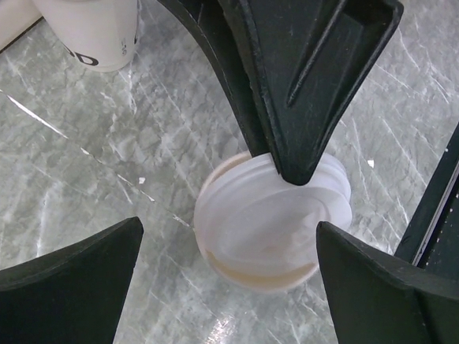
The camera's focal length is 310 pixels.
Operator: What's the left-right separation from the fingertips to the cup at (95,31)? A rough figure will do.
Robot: 4 inches to the left
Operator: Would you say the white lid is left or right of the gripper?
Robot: Right
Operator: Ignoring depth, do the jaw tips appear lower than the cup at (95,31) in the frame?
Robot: Yes
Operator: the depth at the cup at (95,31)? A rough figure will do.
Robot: Around 9 inches
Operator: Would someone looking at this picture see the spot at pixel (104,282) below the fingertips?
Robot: Yes
